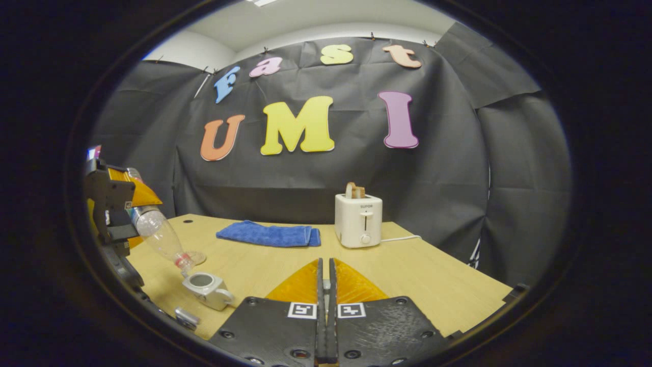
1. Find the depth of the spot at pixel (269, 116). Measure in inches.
29 in
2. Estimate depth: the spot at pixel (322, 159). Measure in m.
0.70 m
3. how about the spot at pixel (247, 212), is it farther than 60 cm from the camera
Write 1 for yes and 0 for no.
1
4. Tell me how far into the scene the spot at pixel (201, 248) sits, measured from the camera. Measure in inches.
16 in
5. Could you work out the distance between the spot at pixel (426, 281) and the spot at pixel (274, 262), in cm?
36 cm
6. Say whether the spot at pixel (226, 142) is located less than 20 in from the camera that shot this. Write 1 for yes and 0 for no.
0
